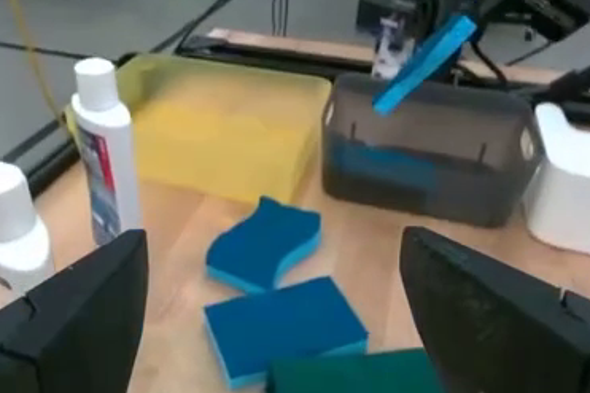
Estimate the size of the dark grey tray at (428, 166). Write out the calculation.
Real span ≈ 18.2 cm
Opposite edges: (323, 131), (535, 166)
Apparent span = √((535 - 323)² + (166 - 131)²) = 215 px
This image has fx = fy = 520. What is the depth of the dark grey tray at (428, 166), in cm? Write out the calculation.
Distance from the camera = focal length × real span / apparent span = 520 × 18.2 / 215 = 44.0 cm
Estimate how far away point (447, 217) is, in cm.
47.9
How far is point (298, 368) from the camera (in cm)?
32.9
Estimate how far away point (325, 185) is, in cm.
51.8
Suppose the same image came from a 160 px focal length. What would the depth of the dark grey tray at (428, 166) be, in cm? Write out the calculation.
Distance from the camera = focal length × real span / apparent span = 160 × 18.2 / 215 = 13.5 cm
